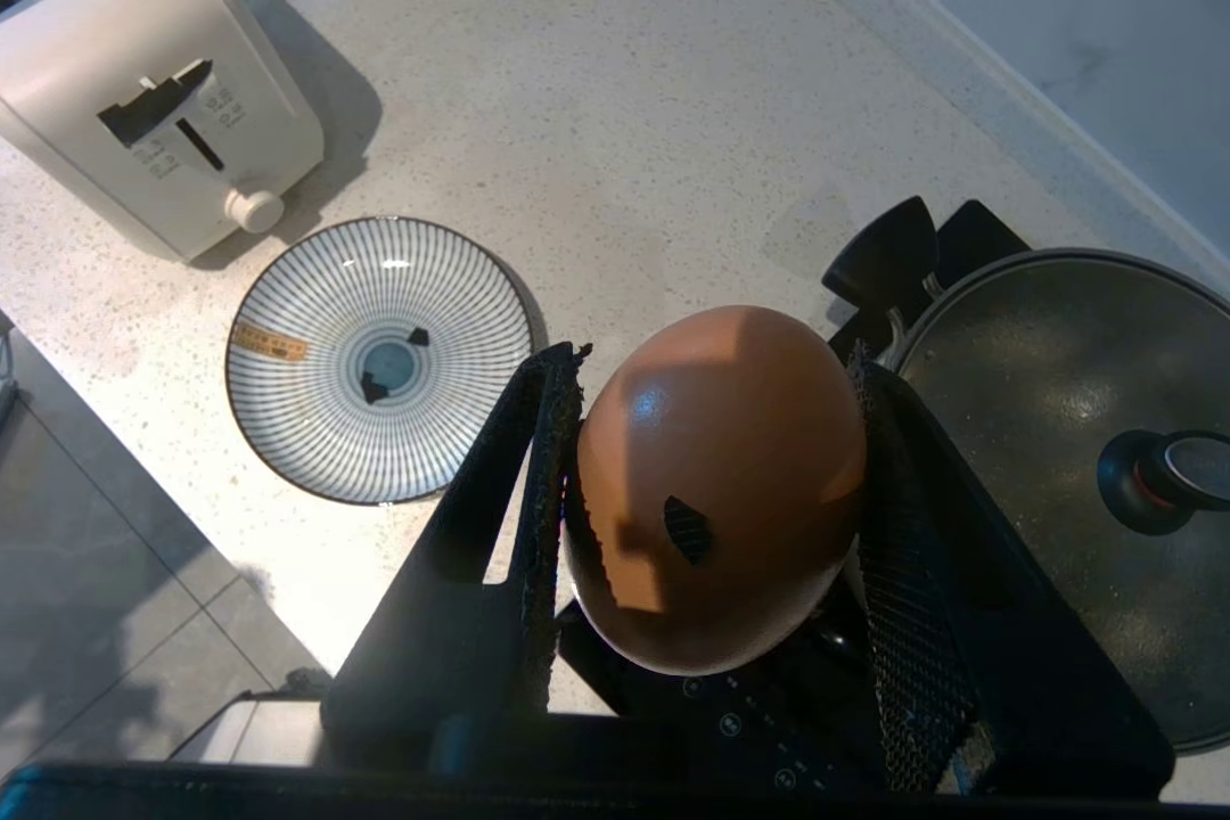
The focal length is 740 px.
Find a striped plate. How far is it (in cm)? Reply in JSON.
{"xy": [380, 328], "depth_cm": 46.2}
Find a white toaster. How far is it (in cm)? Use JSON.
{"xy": [142, 95], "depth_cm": 33.6}
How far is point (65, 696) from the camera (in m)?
1.09
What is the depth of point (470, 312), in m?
0.46
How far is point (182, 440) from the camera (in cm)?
44.5
